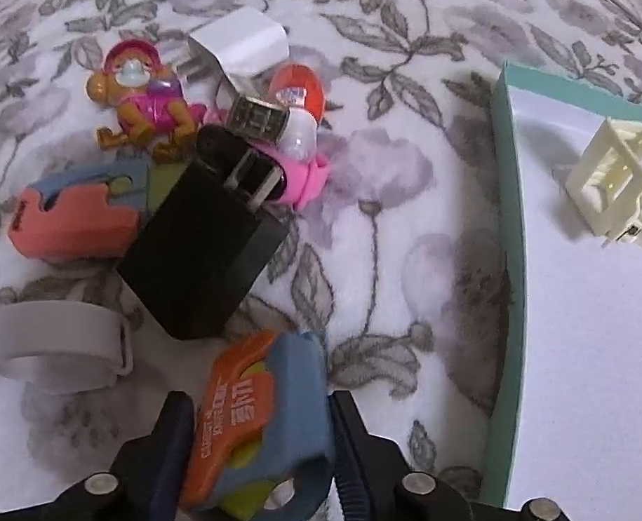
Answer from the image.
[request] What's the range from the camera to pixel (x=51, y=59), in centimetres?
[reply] 24.6
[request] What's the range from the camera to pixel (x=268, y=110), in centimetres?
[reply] 14.9
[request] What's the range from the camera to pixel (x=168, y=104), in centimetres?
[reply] 19.1
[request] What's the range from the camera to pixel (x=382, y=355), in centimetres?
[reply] 15.9
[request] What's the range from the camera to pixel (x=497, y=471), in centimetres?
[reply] 12.3
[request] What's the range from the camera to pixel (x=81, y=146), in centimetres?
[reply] 20.6
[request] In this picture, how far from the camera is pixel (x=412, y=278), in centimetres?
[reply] 17.3
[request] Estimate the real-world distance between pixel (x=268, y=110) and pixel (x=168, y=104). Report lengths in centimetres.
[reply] 7.2
